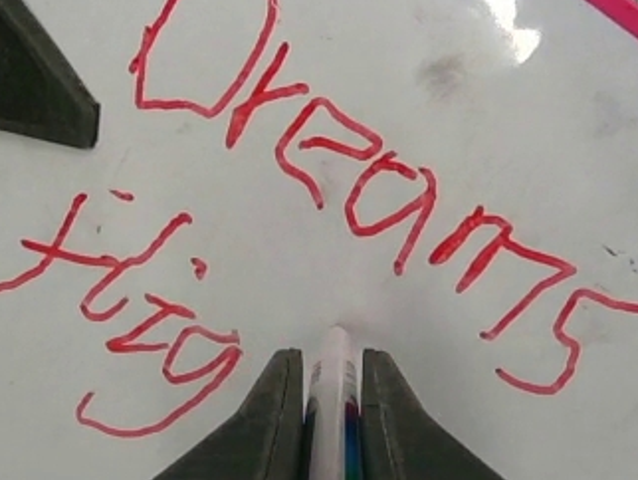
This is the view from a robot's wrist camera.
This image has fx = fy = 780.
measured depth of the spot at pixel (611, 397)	19 centimetres
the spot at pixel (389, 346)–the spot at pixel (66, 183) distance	10 centimetres
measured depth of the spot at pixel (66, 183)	22 centimetres
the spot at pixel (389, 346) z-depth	21 centimetres
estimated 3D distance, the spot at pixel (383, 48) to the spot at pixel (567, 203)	6 centimetres
